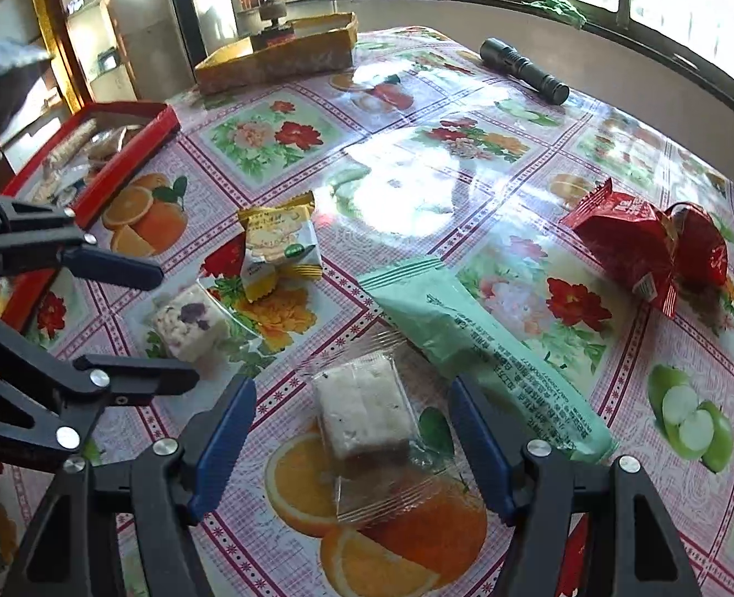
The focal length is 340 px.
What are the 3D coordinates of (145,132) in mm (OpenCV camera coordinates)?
(-178, -135, 207)

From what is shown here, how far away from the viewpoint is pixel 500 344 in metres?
0.125

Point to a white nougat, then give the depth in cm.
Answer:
[363,408], 12.1 cm

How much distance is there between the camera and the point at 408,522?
108 millimetres

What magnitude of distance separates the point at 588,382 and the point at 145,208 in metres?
0.307

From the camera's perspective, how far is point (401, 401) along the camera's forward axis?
4.73 inches

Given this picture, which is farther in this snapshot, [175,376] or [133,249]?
[133,249]

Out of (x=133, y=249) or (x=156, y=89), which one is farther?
(x=156, y=89)

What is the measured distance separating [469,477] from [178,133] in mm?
338

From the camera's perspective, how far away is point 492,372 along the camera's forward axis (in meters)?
0.120

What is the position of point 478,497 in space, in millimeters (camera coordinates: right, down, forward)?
(44, 78, 111)

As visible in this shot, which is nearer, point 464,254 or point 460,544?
point 460,544

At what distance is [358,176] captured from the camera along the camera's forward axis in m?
0.235

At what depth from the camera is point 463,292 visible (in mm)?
164

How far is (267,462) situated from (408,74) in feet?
1.269

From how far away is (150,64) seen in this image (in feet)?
4.463

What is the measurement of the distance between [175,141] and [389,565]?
0.336 m

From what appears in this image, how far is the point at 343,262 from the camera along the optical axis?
0.612ft
